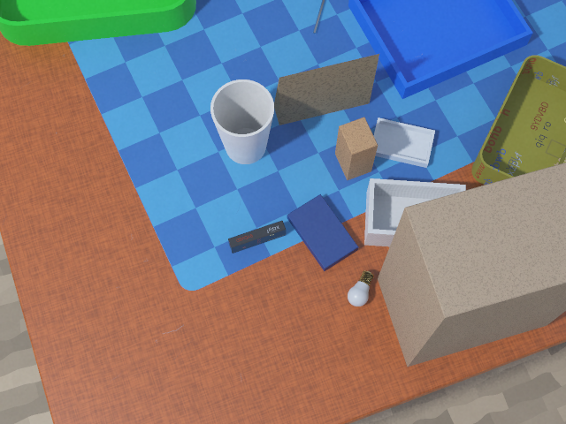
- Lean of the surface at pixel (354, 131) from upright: 90 deg
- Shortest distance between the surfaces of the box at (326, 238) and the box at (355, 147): 4 centimeters
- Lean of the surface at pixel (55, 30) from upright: 0 deg
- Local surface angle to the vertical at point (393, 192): 1 deg
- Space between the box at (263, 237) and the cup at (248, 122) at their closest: 8 centimeters
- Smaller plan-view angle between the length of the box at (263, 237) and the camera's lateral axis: 20 deg
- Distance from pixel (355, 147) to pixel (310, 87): 9 centimeters
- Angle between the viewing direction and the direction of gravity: 20 deg
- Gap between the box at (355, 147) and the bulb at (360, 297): 11 centimeters
